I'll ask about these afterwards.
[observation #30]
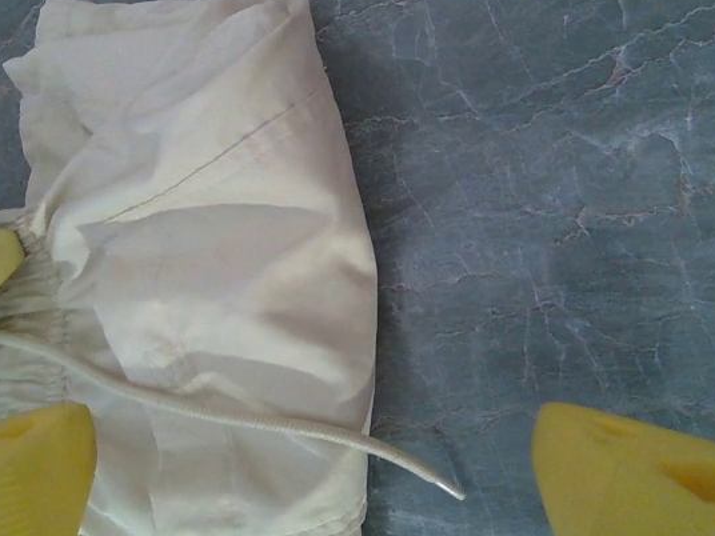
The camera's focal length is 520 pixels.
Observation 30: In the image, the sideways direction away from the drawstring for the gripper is right.
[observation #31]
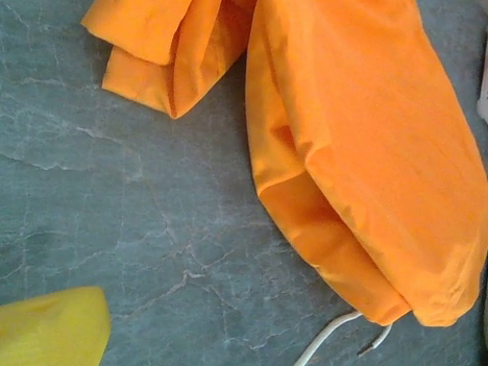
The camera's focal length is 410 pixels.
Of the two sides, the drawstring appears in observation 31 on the right.
